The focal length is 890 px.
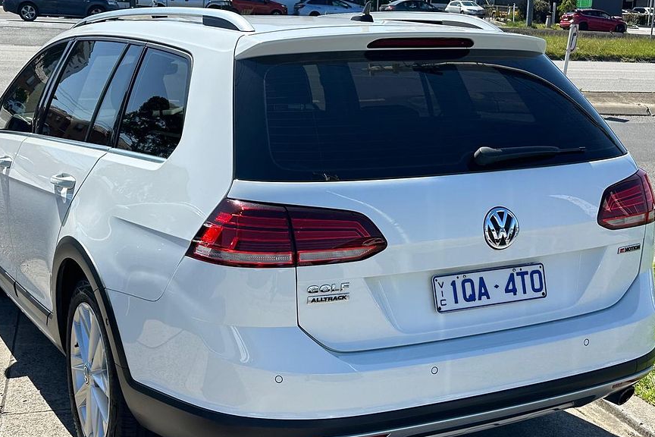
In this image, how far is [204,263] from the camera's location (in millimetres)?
2748

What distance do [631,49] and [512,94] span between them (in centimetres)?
2856

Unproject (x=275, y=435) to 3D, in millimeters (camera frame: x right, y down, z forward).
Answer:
(-161, 674, 2746)

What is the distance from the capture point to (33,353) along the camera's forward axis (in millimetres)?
4754

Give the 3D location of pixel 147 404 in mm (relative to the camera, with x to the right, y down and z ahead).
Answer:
(-620, 641, 3039)

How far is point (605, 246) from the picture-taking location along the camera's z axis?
321cm

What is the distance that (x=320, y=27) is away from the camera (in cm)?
322

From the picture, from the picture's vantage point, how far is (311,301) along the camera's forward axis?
107 inches

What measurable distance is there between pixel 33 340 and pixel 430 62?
2.95m

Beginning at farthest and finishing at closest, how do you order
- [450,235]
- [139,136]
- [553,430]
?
[553,430] → [139,136] → [450,235]

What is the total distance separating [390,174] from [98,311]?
48.5 inches

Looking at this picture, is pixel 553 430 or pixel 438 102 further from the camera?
pixel 553 430

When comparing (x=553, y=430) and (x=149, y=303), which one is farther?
(x=553, y=430)

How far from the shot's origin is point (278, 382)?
2704 mm

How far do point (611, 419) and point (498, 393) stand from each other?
5.19 ft

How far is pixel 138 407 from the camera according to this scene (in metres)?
3.10

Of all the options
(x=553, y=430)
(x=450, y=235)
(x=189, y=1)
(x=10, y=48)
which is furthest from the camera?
(x=189, y=1)

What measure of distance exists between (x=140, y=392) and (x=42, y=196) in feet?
4.15

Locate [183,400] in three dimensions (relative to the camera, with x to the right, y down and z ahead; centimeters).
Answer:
(-47, 59, 287)

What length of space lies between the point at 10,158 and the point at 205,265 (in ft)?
6.83

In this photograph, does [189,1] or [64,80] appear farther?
[189,1]

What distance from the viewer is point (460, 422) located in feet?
9.58

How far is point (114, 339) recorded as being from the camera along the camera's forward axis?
124 inches
